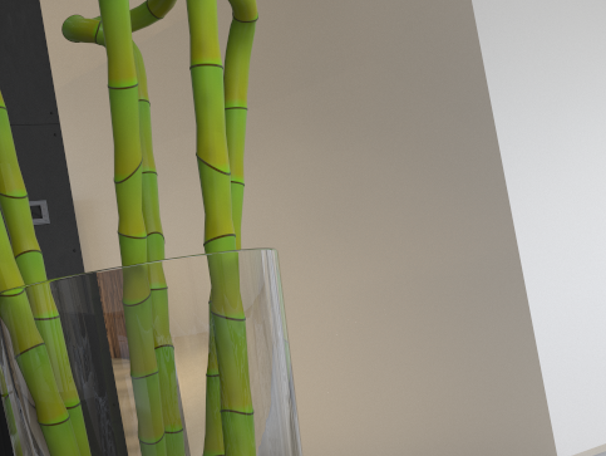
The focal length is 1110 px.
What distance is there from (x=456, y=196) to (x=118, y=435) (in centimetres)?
514

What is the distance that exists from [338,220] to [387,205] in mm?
386

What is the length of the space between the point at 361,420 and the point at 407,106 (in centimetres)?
178

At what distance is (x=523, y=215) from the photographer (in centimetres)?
552

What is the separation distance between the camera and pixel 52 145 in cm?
334

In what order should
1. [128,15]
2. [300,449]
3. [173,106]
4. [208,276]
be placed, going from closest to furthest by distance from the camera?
[128,15], [208,276], [300,449], [173,106]

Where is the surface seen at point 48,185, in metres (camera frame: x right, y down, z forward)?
(-0.76, -0.13, 3.30)

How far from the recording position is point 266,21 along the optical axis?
6636 mm

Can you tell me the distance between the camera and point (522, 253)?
5463mm

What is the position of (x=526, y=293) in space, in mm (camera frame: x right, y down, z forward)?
(1070, 316, 5434)

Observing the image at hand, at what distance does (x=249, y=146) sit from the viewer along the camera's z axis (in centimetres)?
684

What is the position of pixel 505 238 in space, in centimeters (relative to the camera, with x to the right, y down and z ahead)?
(98, 5, 550)

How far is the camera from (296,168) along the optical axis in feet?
21.5

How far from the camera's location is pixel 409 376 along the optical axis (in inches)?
237

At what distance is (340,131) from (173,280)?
5.64 meters

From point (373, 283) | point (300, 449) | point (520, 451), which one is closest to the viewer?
point (300, 449)

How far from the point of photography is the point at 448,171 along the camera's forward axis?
5723 mm

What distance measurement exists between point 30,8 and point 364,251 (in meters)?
3.16

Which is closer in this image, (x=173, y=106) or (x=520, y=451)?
(x=520, y=451)

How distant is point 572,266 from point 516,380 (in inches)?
26.1

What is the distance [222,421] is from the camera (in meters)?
0.66

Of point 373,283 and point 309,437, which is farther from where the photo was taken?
point 309,437

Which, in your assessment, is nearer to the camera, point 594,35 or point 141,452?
point 141,452
